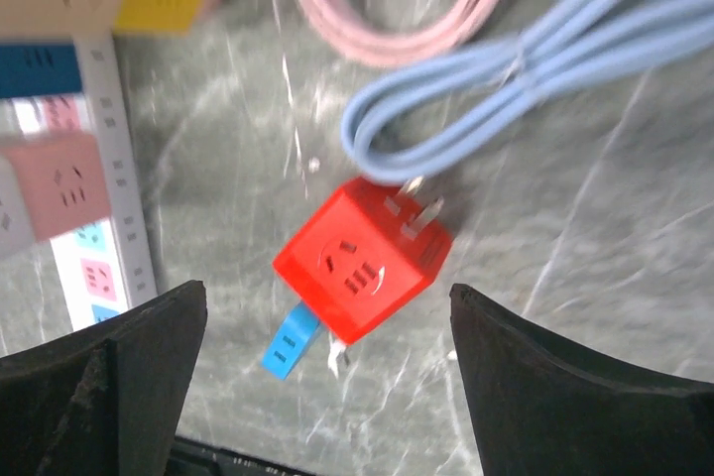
Relative to the camera, what is the 3D location of the red plug? Give three values in millimetres along the axes x right, y up, z backward.
[9, -10, -195]
